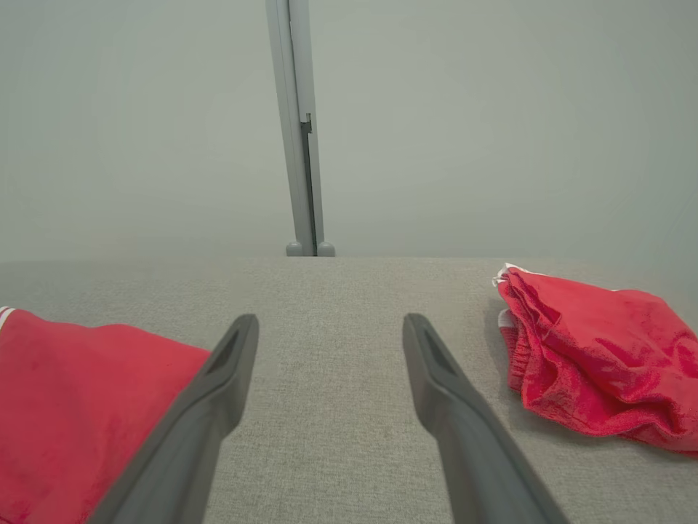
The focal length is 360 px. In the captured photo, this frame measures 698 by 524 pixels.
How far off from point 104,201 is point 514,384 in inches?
36.30

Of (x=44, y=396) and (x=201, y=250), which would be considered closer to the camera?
(x=44, y=396)

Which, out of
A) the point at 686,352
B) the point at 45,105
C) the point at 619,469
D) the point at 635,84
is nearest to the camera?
the point at 619,469

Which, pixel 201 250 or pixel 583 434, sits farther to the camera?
pixel 201 250

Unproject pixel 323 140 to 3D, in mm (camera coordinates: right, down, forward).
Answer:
(-55, -237, 713)

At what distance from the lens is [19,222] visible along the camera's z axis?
85.3 centimetres

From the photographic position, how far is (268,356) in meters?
0.299

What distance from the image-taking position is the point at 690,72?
0.605 meters

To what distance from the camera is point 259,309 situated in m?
0.361

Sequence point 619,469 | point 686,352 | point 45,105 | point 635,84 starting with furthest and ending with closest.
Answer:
1. point 45,105
2. point 635,84
3. point 686,352
4. point 619,469

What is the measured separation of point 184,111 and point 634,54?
31.13 inches

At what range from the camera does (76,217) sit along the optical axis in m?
0.834

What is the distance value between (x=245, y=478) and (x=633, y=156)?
0.802 meters

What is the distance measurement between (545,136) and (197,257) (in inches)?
24.82

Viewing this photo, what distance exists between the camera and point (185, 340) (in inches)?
12.49

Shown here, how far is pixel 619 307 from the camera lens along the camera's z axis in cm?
28.9

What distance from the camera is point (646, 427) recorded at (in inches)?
8.80

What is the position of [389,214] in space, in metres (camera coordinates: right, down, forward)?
(0.080, -0.100, 0.769)

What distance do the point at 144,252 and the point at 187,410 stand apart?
0.933m

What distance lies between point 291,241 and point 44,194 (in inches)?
24.22

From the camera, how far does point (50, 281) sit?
1.470 ft

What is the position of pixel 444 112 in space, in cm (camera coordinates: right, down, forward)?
(16.7, -26.6, 67.2)

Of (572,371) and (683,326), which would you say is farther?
(683,326)
